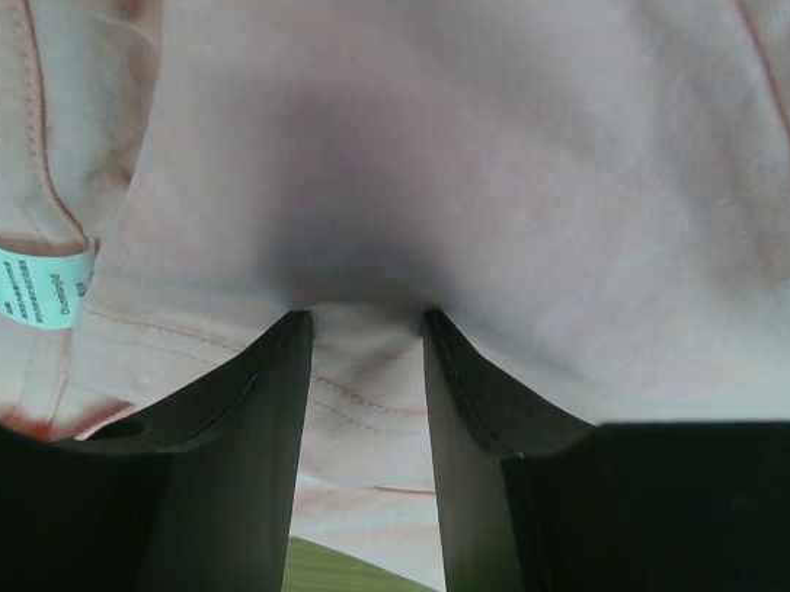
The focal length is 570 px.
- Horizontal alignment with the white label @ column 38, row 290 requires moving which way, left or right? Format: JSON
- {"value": "left"}
